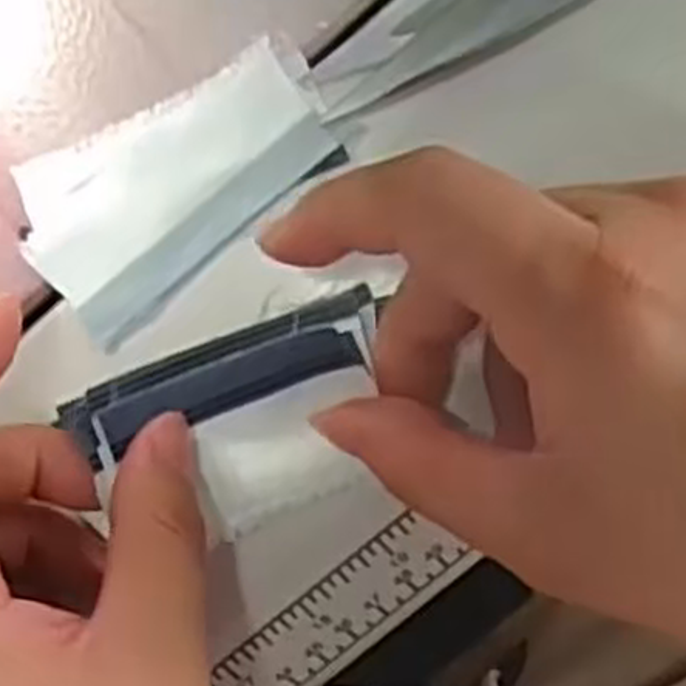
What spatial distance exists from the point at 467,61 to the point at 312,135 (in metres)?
0.039

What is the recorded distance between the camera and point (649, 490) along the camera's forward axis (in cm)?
21.7

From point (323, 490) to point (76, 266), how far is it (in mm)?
81

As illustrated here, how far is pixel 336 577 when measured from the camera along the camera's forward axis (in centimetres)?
29.4

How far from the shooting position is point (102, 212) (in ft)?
0.950

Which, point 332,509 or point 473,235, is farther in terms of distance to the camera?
point 332,509

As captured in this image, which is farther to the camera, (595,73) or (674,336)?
(595,73)

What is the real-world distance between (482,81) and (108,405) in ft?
0.374

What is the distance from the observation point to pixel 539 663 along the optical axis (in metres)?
0.491

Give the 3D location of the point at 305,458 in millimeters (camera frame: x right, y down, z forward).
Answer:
(-9, 27, 283)

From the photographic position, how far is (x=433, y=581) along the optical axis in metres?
0.305

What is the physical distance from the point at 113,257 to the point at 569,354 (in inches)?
4.91

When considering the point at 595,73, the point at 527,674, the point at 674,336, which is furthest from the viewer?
the point at 527,674

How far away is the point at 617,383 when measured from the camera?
8.28 inches

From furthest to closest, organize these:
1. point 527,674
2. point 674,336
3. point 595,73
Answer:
point 527,674 → point 595,73 → point 674,336

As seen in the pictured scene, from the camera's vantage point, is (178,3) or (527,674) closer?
(178,3)

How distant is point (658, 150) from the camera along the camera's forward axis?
0.948ft

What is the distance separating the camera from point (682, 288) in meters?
0.207

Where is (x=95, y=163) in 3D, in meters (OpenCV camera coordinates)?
(-0.060, -0.043, 0.290)

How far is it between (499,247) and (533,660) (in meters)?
0.320

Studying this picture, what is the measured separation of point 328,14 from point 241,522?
12.1cm

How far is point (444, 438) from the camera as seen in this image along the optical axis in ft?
0.807

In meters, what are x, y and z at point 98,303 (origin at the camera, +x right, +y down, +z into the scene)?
(-0.060, -0.010, 0.291)
